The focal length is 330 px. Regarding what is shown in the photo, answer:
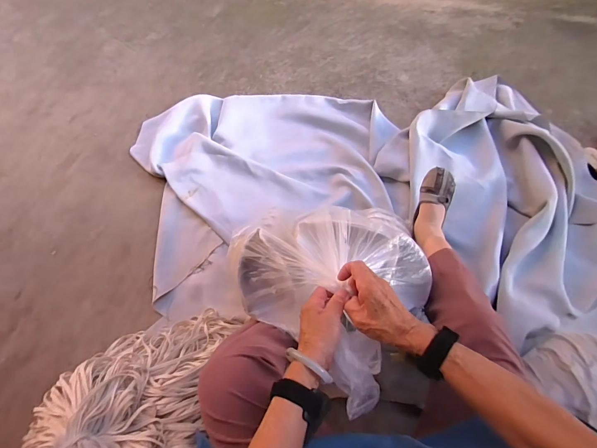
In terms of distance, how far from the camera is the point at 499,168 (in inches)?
39.52

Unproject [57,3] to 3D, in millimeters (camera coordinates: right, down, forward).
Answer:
(-1229, -1123, 1670)

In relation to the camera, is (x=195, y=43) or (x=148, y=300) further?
(x=195, y=43)

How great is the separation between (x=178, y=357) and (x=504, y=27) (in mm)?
1847

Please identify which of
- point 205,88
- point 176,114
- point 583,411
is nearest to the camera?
point 583,411

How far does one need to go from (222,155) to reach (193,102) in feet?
1.004

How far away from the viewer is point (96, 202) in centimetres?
106.1

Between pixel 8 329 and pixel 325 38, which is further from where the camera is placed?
pixel 325 38

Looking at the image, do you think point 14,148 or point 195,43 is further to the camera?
point 195,43

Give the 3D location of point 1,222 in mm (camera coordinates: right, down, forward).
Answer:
(-970, -6, 1068)

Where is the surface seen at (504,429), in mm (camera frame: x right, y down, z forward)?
(213, 213, 338)

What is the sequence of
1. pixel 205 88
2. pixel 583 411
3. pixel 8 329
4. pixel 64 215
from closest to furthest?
pixel 583 411 → pixel 8 329 → pixel 64 215 → pixel 205 88

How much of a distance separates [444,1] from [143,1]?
4.868 feet

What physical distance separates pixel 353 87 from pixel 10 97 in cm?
139.9

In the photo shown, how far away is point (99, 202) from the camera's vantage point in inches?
41.68

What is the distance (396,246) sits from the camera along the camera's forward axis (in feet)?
2.043

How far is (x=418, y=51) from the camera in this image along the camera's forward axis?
1.391 m

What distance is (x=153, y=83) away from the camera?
133.2 centimetres

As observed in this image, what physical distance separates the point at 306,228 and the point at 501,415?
1.322 ft

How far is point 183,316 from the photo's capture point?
893mm

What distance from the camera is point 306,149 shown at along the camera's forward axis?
3.691 feet

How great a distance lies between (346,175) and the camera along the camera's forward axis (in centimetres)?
104.4

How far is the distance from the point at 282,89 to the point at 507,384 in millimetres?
1220
